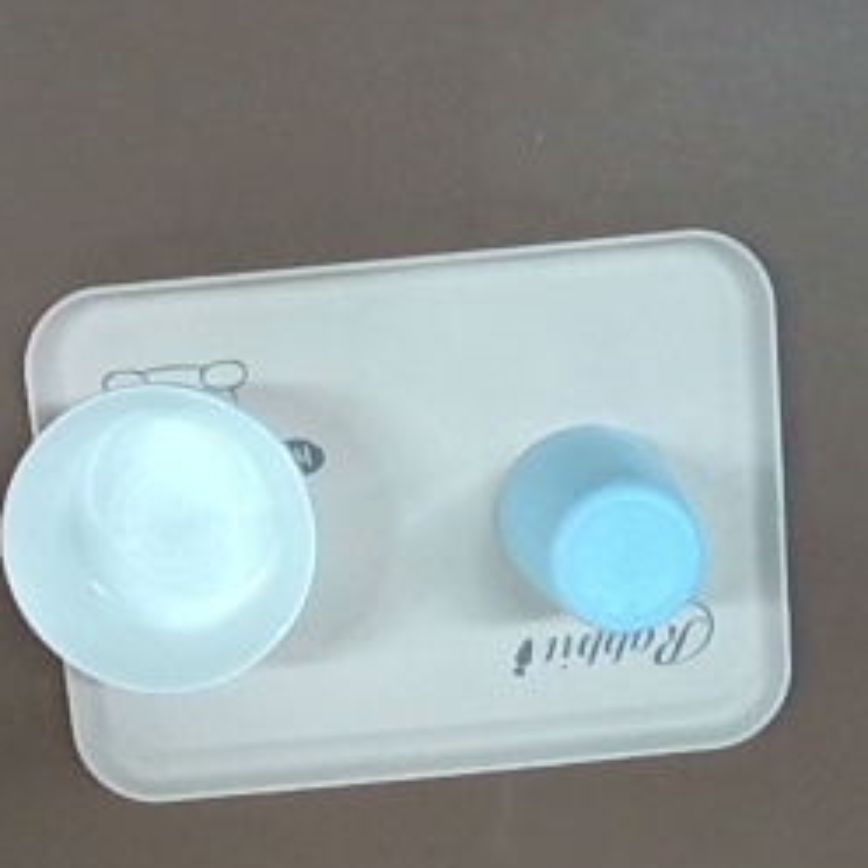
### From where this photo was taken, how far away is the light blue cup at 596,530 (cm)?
46.4 centimeters.

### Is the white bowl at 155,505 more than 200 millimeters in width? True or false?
False.

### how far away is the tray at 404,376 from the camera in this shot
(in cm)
56.1 centimeters.

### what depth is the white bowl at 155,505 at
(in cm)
55.2 centimeters.

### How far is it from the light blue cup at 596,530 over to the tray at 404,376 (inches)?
5.1 inches.

